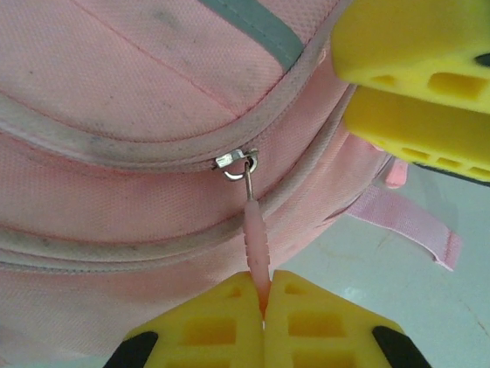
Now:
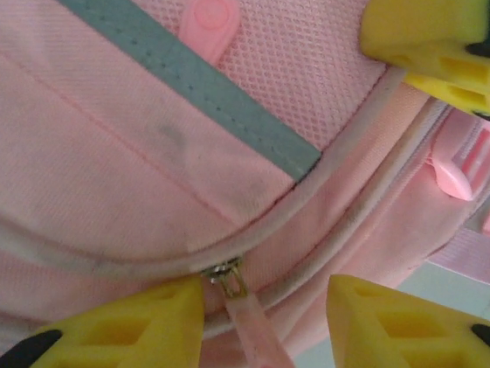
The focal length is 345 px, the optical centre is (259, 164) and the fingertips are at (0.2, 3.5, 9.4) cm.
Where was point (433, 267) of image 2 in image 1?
[348, 215]
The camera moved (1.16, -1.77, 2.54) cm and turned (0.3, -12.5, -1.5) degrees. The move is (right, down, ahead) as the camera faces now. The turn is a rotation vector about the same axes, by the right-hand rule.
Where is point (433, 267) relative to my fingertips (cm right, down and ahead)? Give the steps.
Same point in image 1: (348, 215)
Lens distortion: small
With the camera's turn undone = (348, 215) rotated by (-0.3, 12.5, 1.5) degrees = (433, 225)
Parallax in y = 225 - 267 = -42 px
Pixels from centre = 225 - 164 = 61 px
Depth = (focal length * move down - pixels from centre * move ahead) / parallax = (345 * (-1.77) - 61 * 2.54) / (-42) = (-610.65 - 154.94) / (-42) = -765.59 / (-42) = 18.2 cm
Right of the camera = (x - centre x) * depth / focal length = (433 - 259) * 18.2 / 345 = 9.2 cm
Down from the camera = (y - centre y) * depth / focal length = (267 - 164) * 18.2 / 345 = 5.4 cm
Offset = (right, down, depth) - fingertips = (9.2, 5.4, 18.2) - (0.2, 3.5, 9.4) = (9.0, 1.9, 8.8) cm
Between the fingers? no
